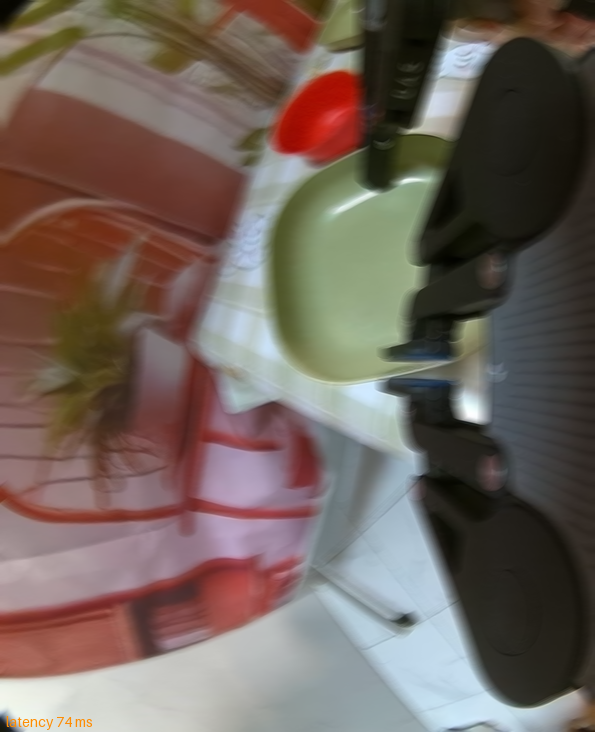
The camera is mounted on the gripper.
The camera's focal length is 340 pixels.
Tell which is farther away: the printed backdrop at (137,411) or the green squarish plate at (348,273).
the printed backdrop
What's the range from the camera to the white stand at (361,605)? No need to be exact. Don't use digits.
seven hundred thirty-nine millimetres
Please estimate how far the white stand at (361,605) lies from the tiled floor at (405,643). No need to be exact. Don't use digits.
one hundred eighty-six millimetres
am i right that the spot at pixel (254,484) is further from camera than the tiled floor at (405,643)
no
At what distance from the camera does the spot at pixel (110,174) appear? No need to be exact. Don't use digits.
three hundred twelve millimetres
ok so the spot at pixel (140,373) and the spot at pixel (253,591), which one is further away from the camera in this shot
the spot at pixel (253,591)
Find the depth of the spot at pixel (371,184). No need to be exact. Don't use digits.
one hundred eighty-six millimetres
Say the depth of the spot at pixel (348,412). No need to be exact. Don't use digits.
two hundred seventy-nine millimetres
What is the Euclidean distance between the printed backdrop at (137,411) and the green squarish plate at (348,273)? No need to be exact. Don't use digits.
three hundred fifty-five millimetres
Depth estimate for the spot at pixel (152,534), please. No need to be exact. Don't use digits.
four hundred forty-five millimetres
